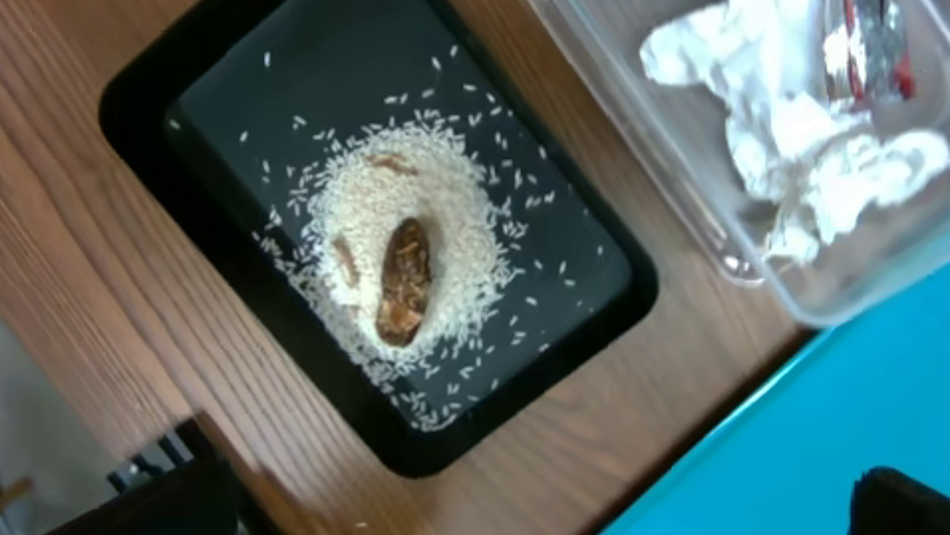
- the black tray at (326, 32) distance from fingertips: 331 mm
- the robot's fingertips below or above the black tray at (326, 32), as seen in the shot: below
